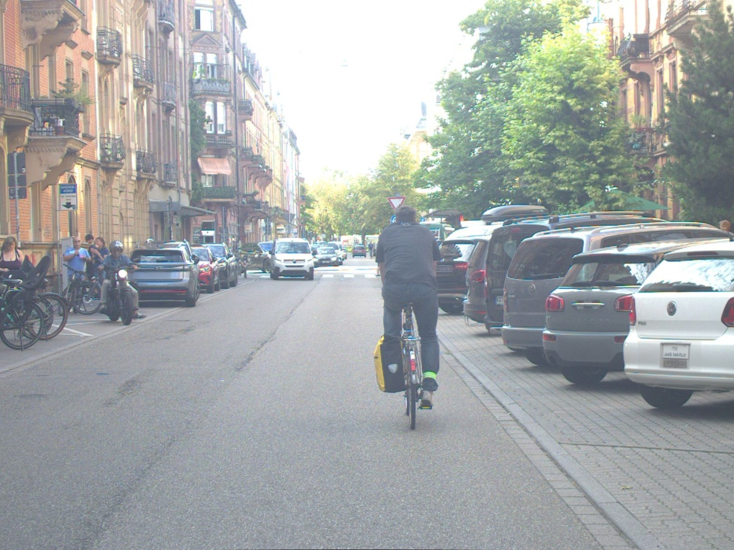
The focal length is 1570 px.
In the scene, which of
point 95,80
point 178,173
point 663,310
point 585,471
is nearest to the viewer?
point 585,471

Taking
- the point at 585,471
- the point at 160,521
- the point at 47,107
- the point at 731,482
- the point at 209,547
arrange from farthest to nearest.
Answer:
the point at 47,107, the point at 585,471, the point at 731,482, the point at 160,521, the point at 209,547

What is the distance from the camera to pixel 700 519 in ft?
28.2

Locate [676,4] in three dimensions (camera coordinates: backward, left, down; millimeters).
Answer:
(-58928, -11590, -10068)

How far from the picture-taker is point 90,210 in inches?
1682

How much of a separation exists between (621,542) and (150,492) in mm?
3044

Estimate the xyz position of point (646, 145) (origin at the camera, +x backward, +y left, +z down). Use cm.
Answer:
(-6100, -1081, -496)

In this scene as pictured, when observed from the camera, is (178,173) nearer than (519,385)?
No

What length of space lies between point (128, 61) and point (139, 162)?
5957 mm

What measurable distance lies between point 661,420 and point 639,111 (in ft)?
182

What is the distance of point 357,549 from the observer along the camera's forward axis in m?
7.90

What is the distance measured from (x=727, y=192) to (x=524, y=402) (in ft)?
74.4

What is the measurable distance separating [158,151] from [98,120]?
10718 millimetres

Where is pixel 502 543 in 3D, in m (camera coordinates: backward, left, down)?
(-8.05, -0.69, 1.37)

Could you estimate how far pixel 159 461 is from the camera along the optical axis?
35.9ft

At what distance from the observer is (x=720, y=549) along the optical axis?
7833 millimetres

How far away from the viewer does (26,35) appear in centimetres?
3821

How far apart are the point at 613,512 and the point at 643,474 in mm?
1403

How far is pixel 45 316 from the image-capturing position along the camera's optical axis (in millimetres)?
22421

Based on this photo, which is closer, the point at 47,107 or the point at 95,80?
the point at 47,107

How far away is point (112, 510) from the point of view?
904cm

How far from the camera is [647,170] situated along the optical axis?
2180 inches

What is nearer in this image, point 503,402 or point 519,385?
point 503,402
